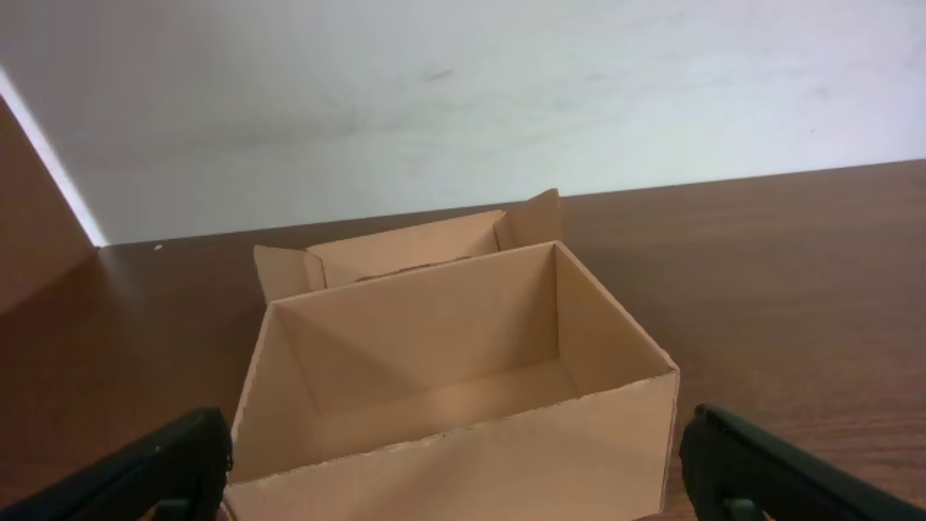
how far ahead of the gripper tips is the box at (457, 397) along its axis
In cm, please.
Answer: 18.9cm.
Tell me the sideways offset of the box at (457, 397) relative to the end effector. In cm, please.
Answer: Left 0.5cm.
